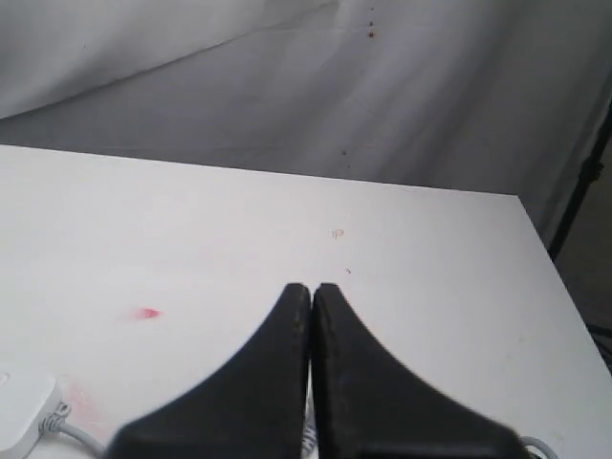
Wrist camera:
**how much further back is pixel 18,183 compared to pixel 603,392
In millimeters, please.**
184 mm

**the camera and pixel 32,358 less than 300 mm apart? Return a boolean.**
false

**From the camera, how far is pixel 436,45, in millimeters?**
893 mm

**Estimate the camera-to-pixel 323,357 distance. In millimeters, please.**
86 mm

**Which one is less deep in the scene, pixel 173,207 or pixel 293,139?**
pixel 173,207

